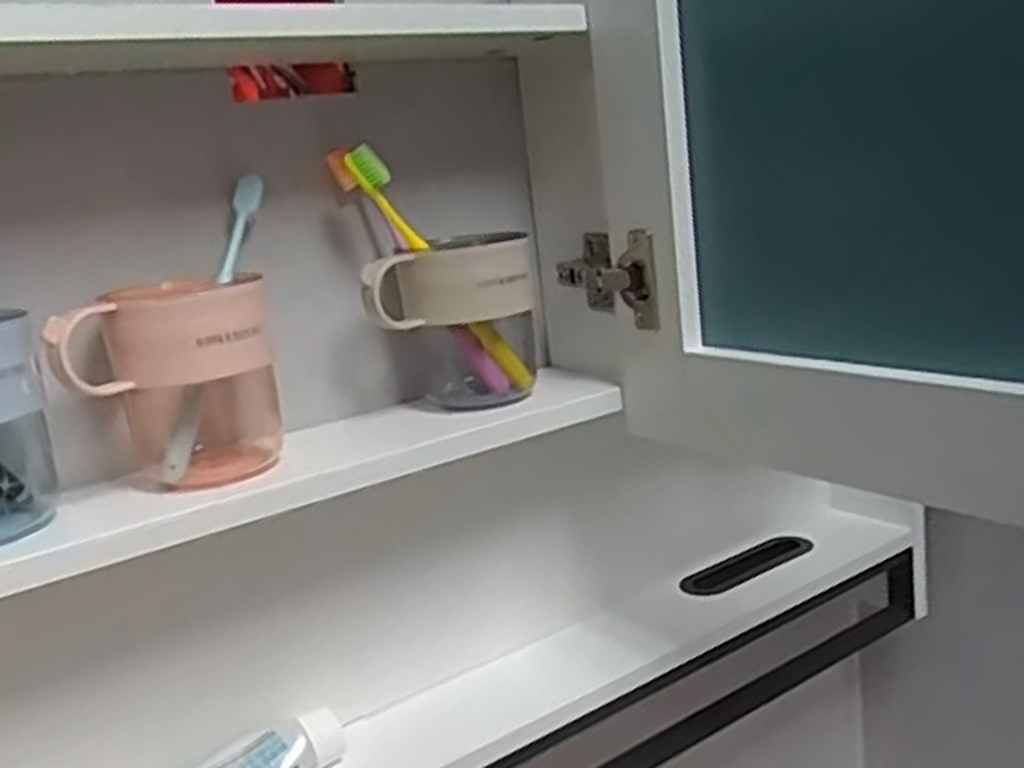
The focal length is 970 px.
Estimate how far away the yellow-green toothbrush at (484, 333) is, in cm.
58.2
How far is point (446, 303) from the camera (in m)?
0.557
